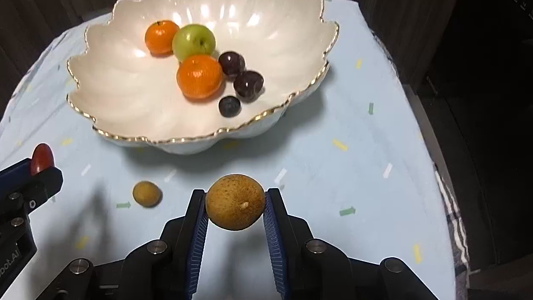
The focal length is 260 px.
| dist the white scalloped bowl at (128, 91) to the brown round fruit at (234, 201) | 23 cm |
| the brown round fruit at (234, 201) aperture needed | 3 cm |
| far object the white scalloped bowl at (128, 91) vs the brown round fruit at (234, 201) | The white scalloped bowl |
